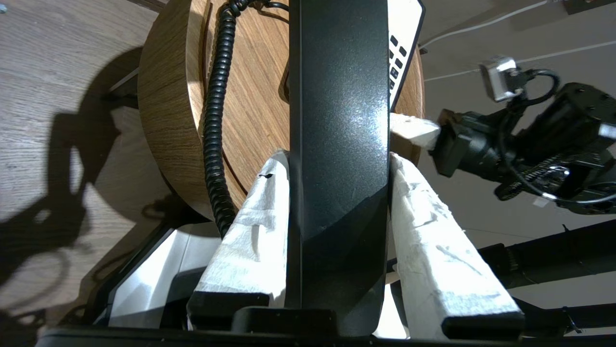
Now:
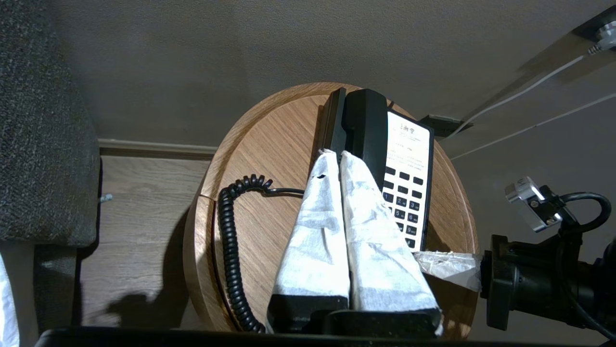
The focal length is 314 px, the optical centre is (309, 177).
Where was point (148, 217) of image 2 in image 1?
[61, 52]
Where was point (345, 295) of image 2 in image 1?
on the gripper
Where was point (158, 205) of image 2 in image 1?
[76, 42]
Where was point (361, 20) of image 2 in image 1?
out of view
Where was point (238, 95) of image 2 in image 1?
out of view
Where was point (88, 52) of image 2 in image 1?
out of view
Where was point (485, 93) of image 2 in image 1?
[453, 17]
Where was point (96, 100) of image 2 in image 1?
out of view
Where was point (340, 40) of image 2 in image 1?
out of view
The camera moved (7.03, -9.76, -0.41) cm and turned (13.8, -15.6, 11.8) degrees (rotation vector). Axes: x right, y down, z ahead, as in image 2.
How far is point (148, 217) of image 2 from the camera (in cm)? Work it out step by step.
In image 1: (61, 52)
Lens distortion: small
Corrected for the turn = (61, 52) rotated by (-13.8, 15.6, -11.8) degrees = (175, 180)
Disparity in y = 180 - 217 = -37 px
Pixels from centre = 180 - 177 = 3 px
Depth = (focal length × move down - pixels from centre × move ahead) / disparity = (314 × (-9.76) - 3 × (-0.41)) / (-37) = (-3064.64 - (-1.23)) / (-37) = -3063.41 / (-37) = 82.8 cm
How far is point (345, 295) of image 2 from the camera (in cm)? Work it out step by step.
In image 1: it moves with the camera, so can't triangulate
Depth ≈ 6.8 cm
